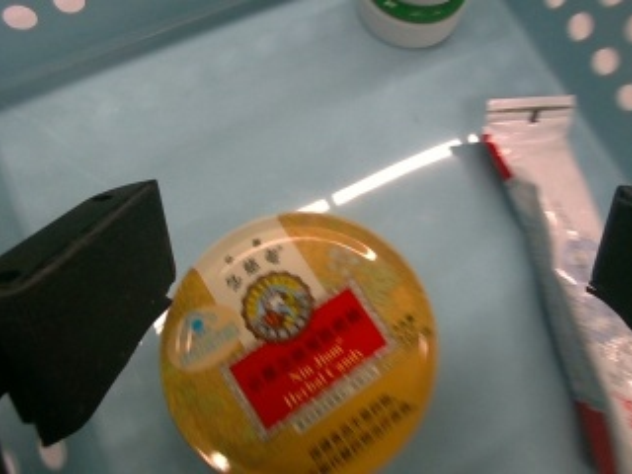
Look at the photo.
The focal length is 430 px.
What is the direct line distance between the basket at (62, 109) and the spot at (78, 123) in cm? 0.8
How far are the spot at (4, 188) and the spot at (170, 212) from each other in cm? 5.1
What's the distance from my viewpoint to the basket at (62, 109) in cm? 15.2
Is it more than 8.1cm from the camera to the spot at (4, 188)? yes
